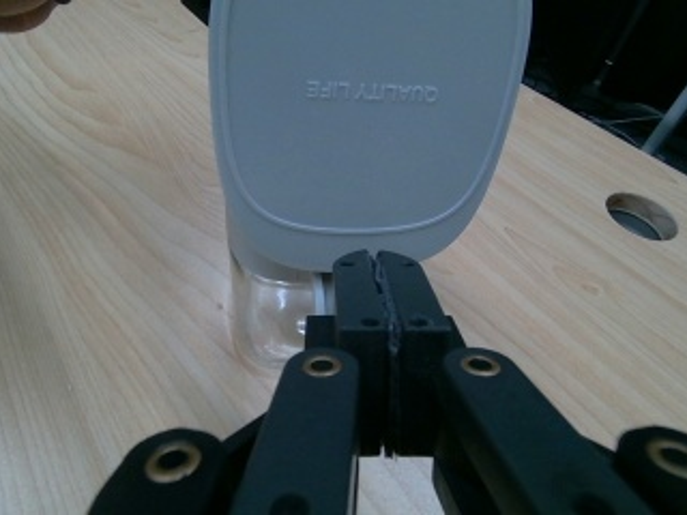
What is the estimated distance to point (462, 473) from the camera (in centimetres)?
6.8

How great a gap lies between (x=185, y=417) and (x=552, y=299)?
0.690 ft

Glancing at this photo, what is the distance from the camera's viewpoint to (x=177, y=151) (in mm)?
320

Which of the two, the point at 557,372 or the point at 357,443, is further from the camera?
the point at 557,372

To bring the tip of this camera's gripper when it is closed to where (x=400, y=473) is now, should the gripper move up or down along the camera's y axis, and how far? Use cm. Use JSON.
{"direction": "down", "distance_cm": 8.5}

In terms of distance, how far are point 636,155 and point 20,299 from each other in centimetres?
45.5

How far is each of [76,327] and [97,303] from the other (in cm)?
1.6

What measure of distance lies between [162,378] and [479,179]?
162 mm

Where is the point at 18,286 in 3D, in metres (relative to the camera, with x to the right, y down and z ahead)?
(-0.165, 0.015, 0.232)

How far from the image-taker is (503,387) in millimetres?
65

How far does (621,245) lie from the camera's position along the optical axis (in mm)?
316

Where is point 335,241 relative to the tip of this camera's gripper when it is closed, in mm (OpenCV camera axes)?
(-9, -11, 33)

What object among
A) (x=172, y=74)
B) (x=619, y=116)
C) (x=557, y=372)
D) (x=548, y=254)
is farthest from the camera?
(x=619, y=116)

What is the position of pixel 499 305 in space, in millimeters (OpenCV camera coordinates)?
(89, 28, 268)

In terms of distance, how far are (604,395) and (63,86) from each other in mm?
419

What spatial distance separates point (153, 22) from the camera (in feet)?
1.46

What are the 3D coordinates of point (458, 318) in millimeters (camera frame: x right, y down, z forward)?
(63, 34, 257)

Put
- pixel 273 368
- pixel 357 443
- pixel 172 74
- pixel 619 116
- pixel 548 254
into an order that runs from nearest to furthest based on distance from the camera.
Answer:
pixel 357 443 → pixel 273 368 → pixel 548 254 → pixel 172 74 → pixel 619 116

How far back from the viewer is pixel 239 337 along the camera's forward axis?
22.9 cm

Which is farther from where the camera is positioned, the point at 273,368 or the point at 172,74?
the point at 172,74

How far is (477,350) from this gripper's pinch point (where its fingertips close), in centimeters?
4.3

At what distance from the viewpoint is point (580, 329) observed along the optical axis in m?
0.26

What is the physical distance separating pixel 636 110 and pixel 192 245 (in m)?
2.16

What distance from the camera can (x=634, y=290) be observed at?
0.952 feet

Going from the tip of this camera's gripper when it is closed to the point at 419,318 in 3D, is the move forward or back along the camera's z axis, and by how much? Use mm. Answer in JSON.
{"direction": "back", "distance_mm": 31}

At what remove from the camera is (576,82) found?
1.95 meters
